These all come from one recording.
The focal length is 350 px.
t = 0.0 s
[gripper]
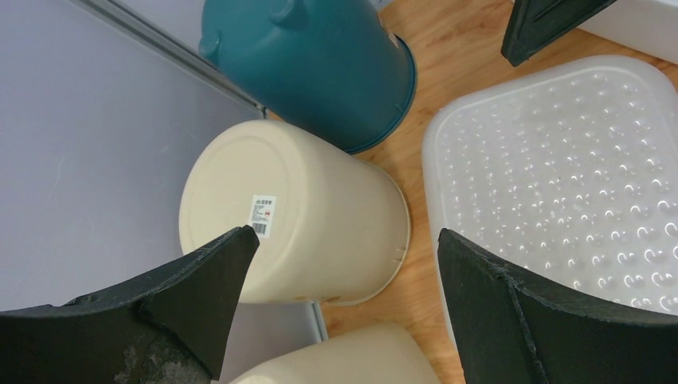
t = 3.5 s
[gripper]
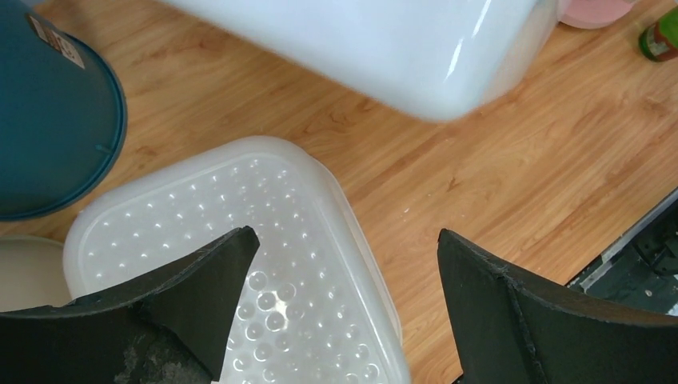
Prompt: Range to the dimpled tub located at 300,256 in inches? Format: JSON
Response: {"answer_in": 11.5}

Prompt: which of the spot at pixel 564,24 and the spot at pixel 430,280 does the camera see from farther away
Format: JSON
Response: {"answer": "spot at pixel 564,24"}

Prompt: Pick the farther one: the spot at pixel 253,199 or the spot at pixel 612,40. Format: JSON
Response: {"answer": "spot at pixel 612,40"}

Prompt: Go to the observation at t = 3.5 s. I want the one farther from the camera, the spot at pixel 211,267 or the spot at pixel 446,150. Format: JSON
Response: {"answer": "spot at pixel 446,150"}

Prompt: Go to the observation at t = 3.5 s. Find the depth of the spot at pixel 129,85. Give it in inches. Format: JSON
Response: {"answer_in": 17.4}

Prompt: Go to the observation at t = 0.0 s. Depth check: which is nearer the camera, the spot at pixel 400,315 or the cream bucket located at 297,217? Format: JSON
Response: {"answer": "cream bucket located at 297,217"}

